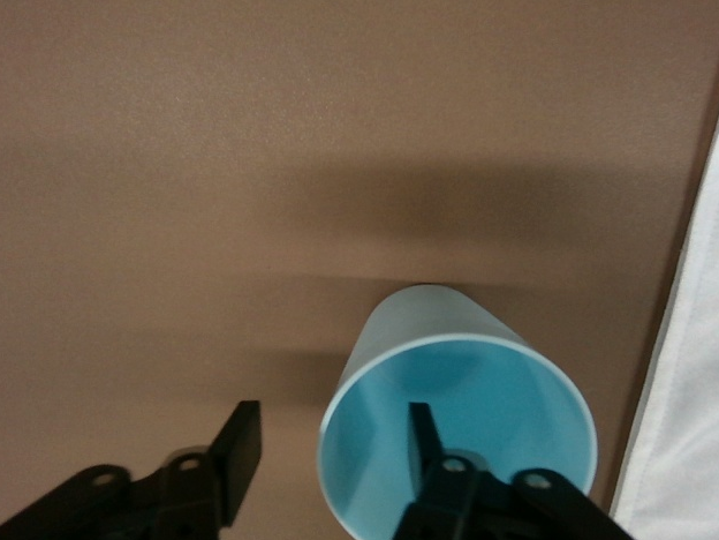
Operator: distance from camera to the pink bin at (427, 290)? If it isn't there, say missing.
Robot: missing
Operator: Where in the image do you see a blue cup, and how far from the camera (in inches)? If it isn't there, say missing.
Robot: (456, 435), 7.2 inches
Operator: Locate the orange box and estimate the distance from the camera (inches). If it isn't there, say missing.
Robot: missing
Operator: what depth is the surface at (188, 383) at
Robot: 8.2 inches.
